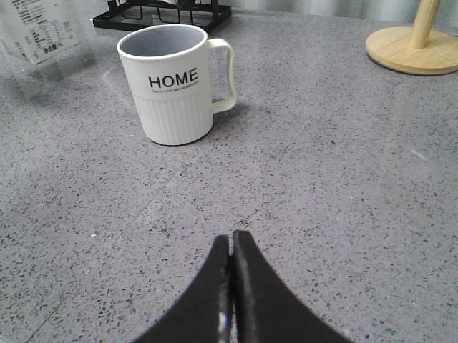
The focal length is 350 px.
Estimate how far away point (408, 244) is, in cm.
24.8
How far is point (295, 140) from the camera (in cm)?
35.0
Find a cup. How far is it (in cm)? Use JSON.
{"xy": [164, 57], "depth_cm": 28.0}
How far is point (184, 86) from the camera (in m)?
0.305
